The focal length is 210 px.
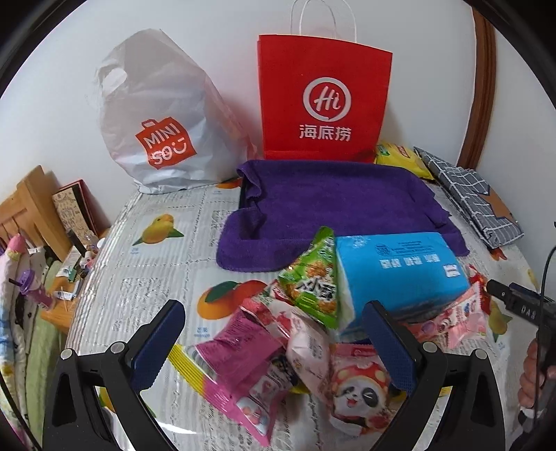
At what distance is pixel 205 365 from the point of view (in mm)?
123

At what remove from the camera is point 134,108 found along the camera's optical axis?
0.715 ft

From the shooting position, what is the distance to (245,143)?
377 mm

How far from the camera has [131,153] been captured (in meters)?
0.298

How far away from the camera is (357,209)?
322mm

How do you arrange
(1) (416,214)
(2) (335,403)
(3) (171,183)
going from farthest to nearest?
(3) (171,183) > (1) (416,214) > (2) (335,403)

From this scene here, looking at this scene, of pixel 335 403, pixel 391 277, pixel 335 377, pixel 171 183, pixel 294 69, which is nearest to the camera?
pixel 335 403

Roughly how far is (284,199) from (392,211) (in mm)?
185

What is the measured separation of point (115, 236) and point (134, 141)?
16.7cm

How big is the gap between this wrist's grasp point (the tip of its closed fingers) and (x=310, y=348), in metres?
0.052

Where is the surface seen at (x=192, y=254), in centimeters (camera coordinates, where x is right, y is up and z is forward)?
(-10.6, -1.7, 26.4)

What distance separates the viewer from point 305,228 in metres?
0.289

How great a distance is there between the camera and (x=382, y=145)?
0.412 m

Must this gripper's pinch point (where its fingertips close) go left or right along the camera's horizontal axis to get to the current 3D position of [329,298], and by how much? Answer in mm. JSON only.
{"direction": "right", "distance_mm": 48}

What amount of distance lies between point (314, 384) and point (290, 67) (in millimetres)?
399

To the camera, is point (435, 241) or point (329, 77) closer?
point (435, 241)

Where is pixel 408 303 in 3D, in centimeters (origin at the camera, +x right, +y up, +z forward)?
(11.6, -5.4, 15.3)

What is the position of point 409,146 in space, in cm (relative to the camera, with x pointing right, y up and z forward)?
(38.9, 27.1, 47.8)

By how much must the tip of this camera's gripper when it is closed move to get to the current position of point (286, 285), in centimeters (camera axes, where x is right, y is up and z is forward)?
(1.1, -0.4, 5.5)

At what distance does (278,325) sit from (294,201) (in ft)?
0.691

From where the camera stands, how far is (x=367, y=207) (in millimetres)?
326

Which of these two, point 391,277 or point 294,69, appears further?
point 294,69

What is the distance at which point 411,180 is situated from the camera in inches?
13.73

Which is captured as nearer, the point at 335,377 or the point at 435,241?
the point at 335,377

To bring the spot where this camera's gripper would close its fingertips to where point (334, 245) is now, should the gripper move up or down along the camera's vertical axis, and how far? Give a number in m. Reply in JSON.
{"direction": "up", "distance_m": 0.031}

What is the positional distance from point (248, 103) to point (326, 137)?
7.67 inches

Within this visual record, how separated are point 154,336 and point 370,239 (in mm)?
196
